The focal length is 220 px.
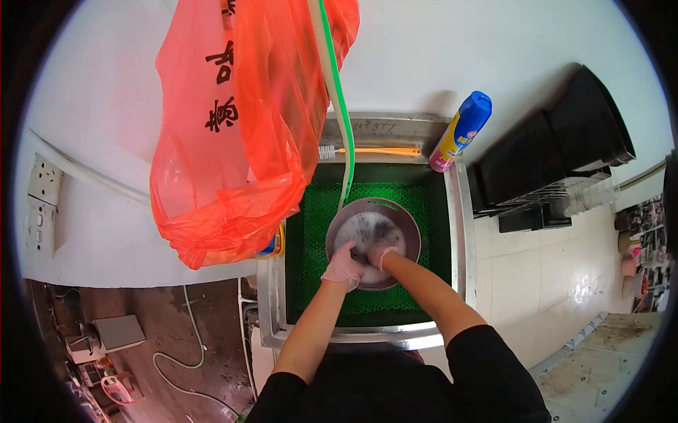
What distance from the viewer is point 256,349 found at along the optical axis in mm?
1069

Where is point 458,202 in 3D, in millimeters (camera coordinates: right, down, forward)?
(313, -6, 562)

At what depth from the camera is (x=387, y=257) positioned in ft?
1.632

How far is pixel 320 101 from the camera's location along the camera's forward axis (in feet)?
0.829

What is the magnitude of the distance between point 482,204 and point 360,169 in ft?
1.665

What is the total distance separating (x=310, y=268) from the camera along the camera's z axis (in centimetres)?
73.6

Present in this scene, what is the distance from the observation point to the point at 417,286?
0.368 metres

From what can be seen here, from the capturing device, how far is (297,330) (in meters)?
0.331

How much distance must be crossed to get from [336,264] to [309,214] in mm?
369

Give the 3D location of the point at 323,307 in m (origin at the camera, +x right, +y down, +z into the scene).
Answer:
(-0.046, 0.192, 0.374)

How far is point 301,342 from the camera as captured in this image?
310 millimetres

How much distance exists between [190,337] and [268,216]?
1806 millimetres

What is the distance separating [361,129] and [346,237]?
0.984ft

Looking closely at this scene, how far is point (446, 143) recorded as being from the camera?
486 millimetres

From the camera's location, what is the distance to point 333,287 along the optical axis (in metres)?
0.408

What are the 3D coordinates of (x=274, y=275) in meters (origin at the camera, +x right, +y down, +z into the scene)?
(-0.192, 0.184, 0.521)
